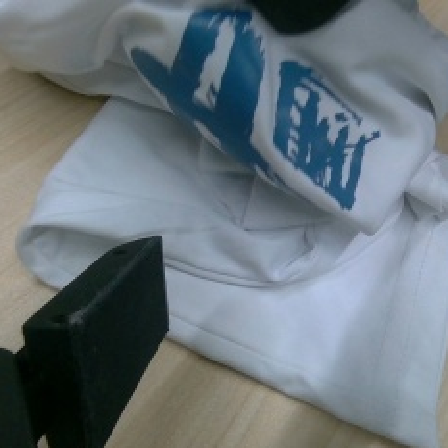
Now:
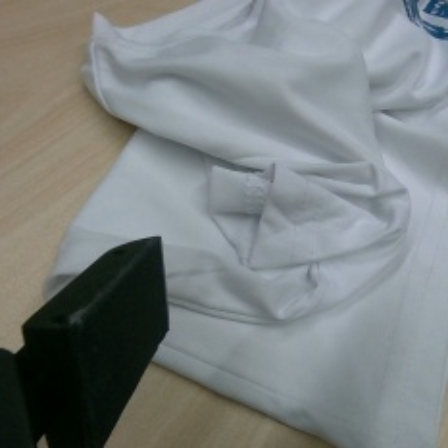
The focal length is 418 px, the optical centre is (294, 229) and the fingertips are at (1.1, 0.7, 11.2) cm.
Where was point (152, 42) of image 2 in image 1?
out of view
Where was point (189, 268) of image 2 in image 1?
[177, 225]
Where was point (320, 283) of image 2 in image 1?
[316, 246]
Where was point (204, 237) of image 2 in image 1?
[194, 194]
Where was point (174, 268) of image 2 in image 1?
[160, 224]
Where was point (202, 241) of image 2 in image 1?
[192, 198]
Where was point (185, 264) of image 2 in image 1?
[173, 221]
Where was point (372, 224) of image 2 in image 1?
[367, 192]
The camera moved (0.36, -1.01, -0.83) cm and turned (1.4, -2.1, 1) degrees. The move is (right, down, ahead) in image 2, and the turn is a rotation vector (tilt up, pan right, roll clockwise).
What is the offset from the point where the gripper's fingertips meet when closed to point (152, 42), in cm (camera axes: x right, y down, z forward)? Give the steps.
Same point in image 1: out of view, so can't triangulate
Depth by eye ≈ 19.5 cm
Right of the camera = (x - centre x) · depth / focal length = (152 - 294) · 19.5 / 418 = -6.6 cm
Down from the camera = (y - centre y) · depth / focal length = (42 - 229) · 19.5 / 418 = -8.7 cm
From the fingertips = (right, down, depth) - fingertips = (-6.6, -8.7, 19.5) - (1.1, 0.7, 11.2) = (-7.7, -9.4, 8.3) cm
Between the fingers? no
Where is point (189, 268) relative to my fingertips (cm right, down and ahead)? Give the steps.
Same point in image 1: (177, 225)
Lens distortion: small
Corrected for the turn = (177, 225) rotated by (-1.4, 2.1, -1) degrees = (193, 237)
Parallax in y = 237 - 268 = -31 px
Pixels from centre = 237 - 229 = 8 px
Depth = (focal length · move down - pixels from centre · move ahead) / parallax = (418 · (-1.01) - 8 · (-0.83)) / (-31) = (-422.18 - (-6.64)) / (-31) = -415.54 / (-31) = 13.4 cm
Right of the camera = (x - centre x) · depth / focal length = (189 - 294) · 13.4 / 418 = -3.4 cm
Down from the camera = (y - centre y) · depth / focal length = (268 - 229) · 13.4 / 418 = 1.3 cm
From the fingertips = (right, down, depth) - fingertips = (-3.4, 1.3, 13.4) - (1.1, 0.7, 11.2) = (-4.5, 0.6, 2.2) cm
Between the fingers? no
